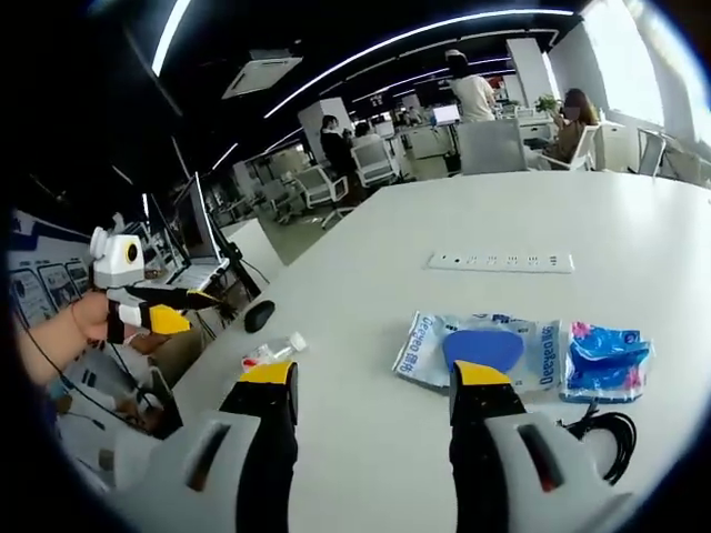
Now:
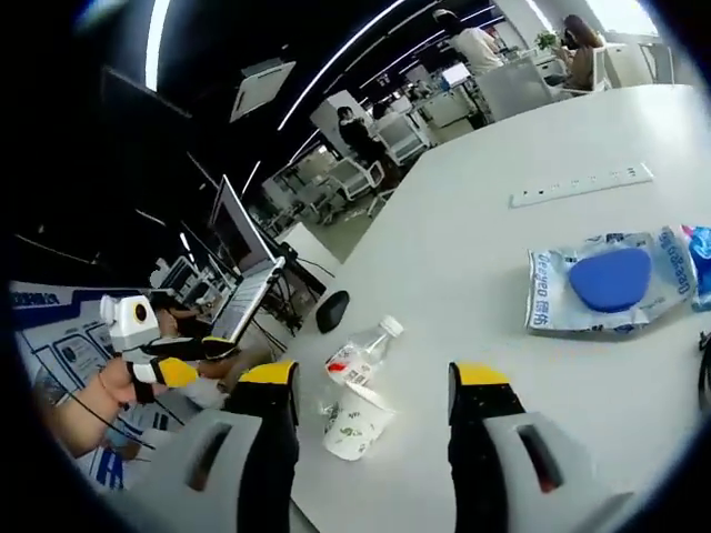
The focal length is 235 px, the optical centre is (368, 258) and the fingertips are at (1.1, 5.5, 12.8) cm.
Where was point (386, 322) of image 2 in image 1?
[294, 337]
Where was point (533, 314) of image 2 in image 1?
[402, 362]
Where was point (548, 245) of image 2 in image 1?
[436, 311]
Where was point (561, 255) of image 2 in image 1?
[444, 322]
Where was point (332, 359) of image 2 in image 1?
[248, 356]
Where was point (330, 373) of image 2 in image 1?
[244, 367]
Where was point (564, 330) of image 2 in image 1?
[422, 381]
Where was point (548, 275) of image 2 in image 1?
[425, 335]
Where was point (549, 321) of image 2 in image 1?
[412, 371]
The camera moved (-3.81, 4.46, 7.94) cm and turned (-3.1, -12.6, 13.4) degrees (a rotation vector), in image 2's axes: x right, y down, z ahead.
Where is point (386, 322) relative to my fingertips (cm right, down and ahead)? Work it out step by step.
Same point in image 1: (294, 337)
Lens distortion: too large to triangulate
Depth ~ 30.4 cm
Right of the camera ~ 2.4 cm
Down from the camera ~ 8.6 cm
Offset = (right, down, depth) - fingertips = (2.4, 8.6, 30.4) - (1.1, 5.5, 12.8) = (1.3, 3.1, 17.6) cm
If I closed now, would that point be between the fingertips? no
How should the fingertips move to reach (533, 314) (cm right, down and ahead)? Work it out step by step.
Same point in image 1: (402, 362)
Lens distortion: too large to triangulate
Depth ~ 19.1 cm
Right of the camera ~ 16.8 cm
Down from the camera ~ 5.8 cm
Offset = (right, down, depth) - fingertips = (16.8, 5.8, 19.1) - (1.1, 5.5, 12.8) = (15.7, 0.3, 6.3) cm
If I closed now, would that point be between the fingertips? no
